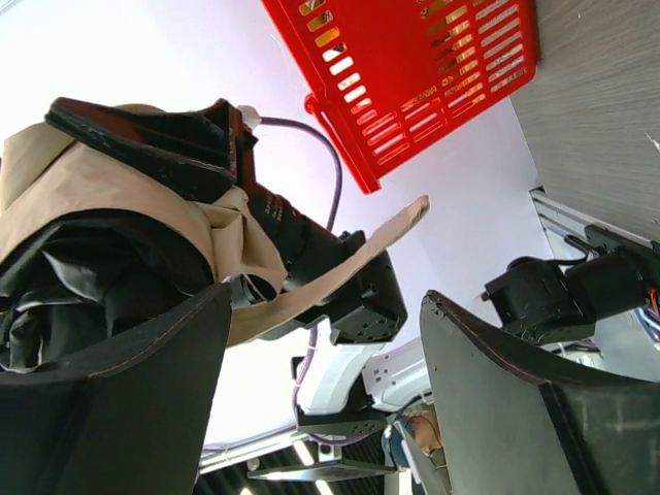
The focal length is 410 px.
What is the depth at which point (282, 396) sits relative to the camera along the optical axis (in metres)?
0.876

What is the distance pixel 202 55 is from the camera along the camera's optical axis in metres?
0.698

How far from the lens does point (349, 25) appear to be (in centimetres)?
36.6

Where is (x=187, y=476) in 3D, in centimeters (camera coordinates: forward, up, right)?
(10.5, -6.0, -3.8)

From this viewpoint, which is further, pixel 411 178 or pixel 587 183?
pixel 411 178

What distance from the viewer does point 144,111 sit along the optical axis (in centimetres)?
20.5

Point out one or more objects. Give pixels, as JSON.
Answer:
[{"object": "purple cable", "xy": [338, 169]}]

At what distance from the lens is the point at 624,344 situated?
572 millimetres

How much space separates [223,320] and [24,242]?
7.0 cm

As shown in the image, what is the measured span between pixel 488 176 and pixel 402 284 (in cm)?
25.0

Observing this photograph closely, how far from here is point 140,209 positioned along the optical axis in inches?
5.74

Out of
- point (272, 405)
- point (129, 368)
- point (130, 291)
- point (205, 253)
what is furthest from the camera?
point (272, 405)

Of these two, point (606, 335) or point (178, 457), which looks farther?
point (606, 335)

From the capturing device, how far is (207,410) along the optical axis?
0.401ft

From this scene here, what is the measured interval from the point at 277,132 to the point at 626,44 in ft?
1.759

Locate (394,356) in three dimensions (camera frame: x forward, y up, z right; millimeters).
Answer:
(493, -134, 77)

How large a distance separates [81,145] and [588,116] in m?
0.431

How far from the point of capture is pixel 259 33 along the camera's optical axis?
67.8 cm
